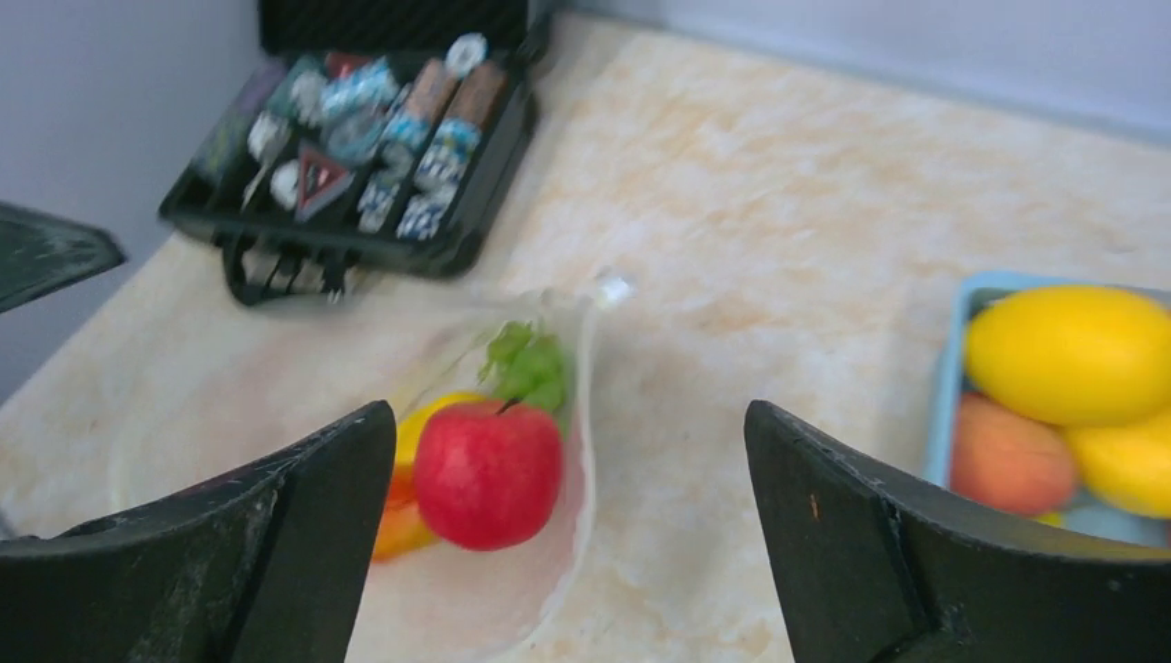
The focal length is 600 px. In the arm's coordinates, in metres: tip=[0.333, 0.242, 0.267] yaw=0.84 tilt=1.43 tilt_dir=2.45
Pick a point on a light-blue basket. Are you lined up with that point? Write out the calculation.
Light-blue basket: at (1095, 518)
Going straight down, the gripper lands at: (675, 584)
Error right in the image ≈ 0.228 m
Error up in the image ≈ 0.022 m
Image right, in the arm's axes = (cos(yaw), sin(yaw)) = (cos(0.84), sin(0.84)) = (0.667, 0.745)
Image up, in the arm's axes = (-sin(yaw), cos(yaw)) = (-0.745, 0.667)
Move = error right · image right + error up · image up = 0.228 · (0.667, 0.745) + 0.022 · (-0.745, 0.667) = (0.136, 0.185) m
New position = tip + move = (0.333, 0.242) + (0.136, 0.185) = (0.469, 0.427) m
Distance to move = √(0.136² + 0.185²) = 0.230 m
Lined up (within 0.02 m)? 0.230 ≥ 0.02, so no
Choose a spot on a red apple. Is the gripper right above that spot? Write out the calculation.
Red apple: at (489, 442)
Going straight down, the gripper lands at: (675, 584)
Error right in the image ≈ -0.071 m
Error up in the image ≈ 0.046 m
Image right, in the arm's axes = (cos(yaw), sin(yaw)) = (cos(0.84), sin(0.84)) = (0.667, 0.745)
Image up, in the arm's axes = (-sin(yaw), cos(yaw)) = (-0.745, 0.667)
Move = error right · image right + error up · image up = -0.071 · (0.667, 0.745) + 0.046 · (-0.745, 0.667) = (-0.082, -0.022) m
New position = tip + move = (0.333, 0.242) + (-0.082, -0.022) = (0.251, 0.220) m
Distance to move = √((-0.082)² + (-0.022)²) = 0.085 m
Lined up (within 0.02 m)? 0.085 ≥ 0.02, so no
